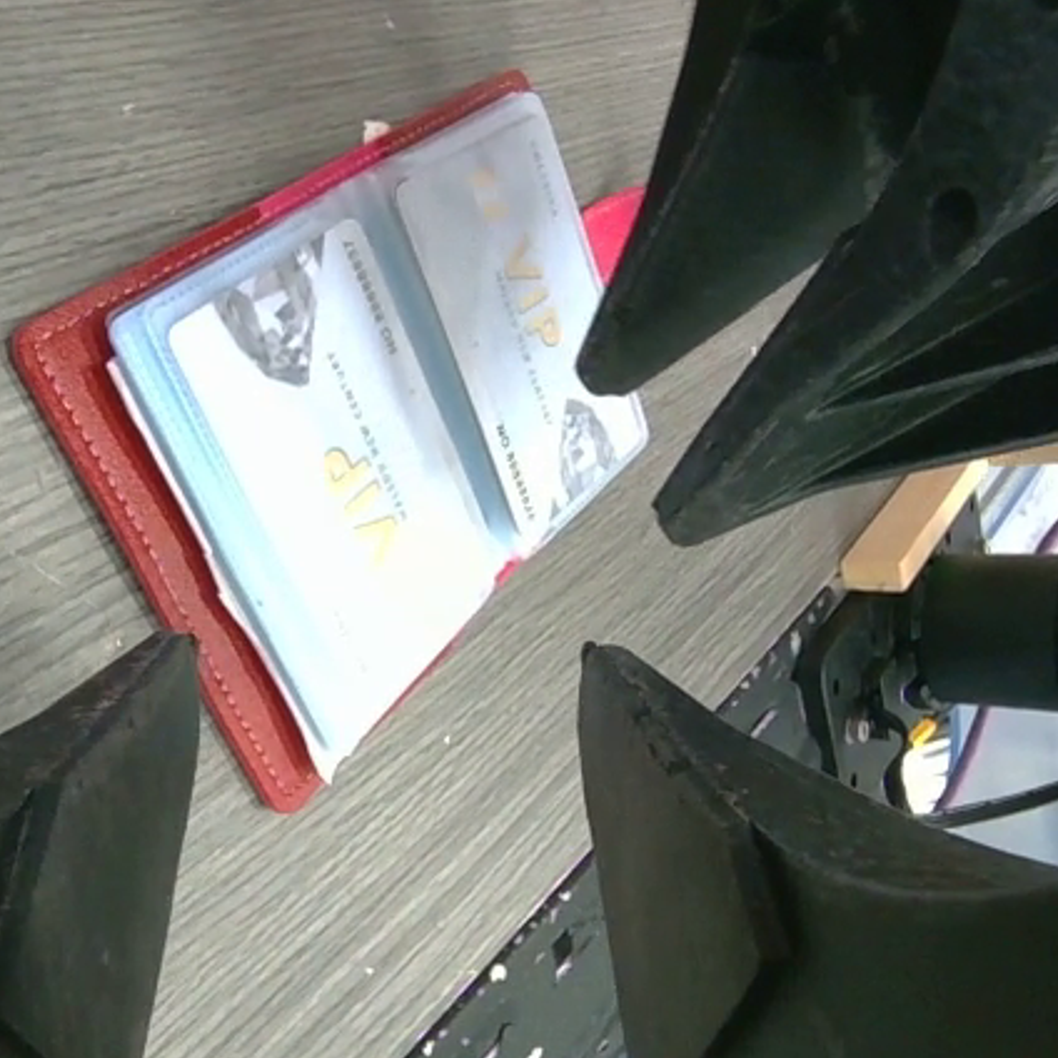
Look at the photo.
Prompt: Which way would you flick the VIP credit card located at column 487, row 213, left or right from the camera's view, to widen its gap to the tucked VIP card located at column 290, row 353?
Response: Right.

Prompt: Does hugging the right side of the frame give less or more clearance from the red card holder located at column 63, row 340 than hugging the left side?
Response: More.

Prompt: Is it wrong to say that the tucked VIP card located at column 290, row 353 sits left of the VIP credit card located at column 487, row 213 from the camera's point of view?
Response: No.

